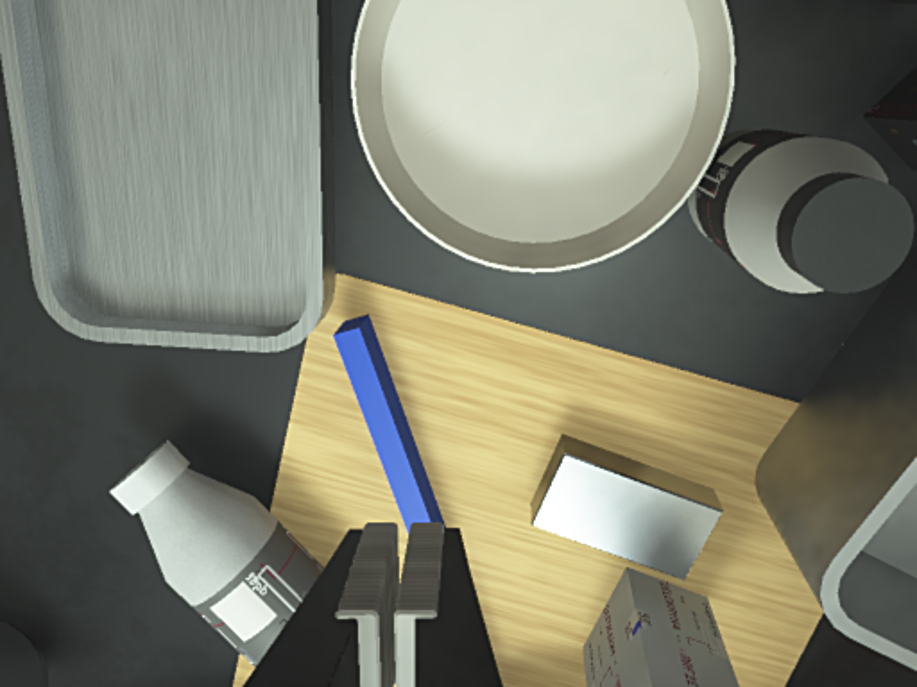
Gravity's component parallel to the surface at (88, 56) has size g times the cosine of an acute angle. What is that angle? 90 degrees.
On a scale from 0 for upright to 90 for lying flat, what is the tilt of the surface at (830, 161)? 26 degrees.
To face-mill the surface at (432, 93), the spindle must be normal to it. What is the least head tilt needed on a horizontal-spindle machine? 90 degrees.
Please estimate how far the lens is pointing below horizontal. 71 degrees.
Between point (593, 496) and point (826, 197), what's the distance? 15.7 centimeters.
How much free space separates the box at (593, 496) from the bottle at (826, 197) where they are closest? 9.5 centimeters.
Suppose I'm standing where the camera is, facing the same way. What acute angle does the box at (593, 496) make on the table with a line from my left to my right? 20 degrees.
